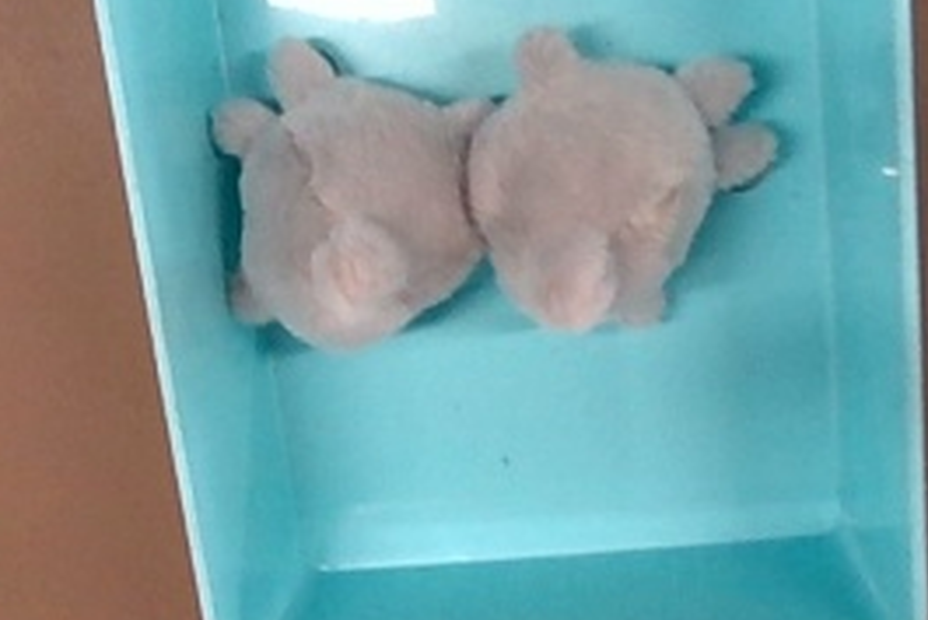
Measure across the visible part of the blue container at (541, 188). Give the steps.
Actual size ≈ 24.2 cm
Endpoints: (140, 252), (908, 131)
Size in pixels = sqrt((908 - 140)^2 + (252 - 131)^2) = 777 px
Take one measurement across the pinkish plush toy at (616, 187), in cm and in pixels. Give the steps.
Actual size ≈ 8.9 cm
Endpoints: (593, 325), (637, 69)
Size in pixels = sqrt((637 - 593)^2 + (325 - 69)^2) = 260 px
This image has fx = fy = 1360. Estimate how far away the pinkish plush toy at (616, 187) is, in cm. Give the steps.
Distance from the camera = focal length * actual size / size in pixels = 1360 * 8.9 / 260 = 46.6 cm
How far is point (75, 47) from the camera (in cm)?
51.5
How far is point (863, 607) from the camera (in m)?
0.483
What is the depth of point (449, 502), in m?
0.554
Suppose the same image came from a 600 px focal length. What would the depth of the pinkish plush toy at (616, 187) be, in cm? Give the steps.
Distance from the camera = focal length * actual size / size in pixels = 600 * 8.9 / 260 = 20.5 cm
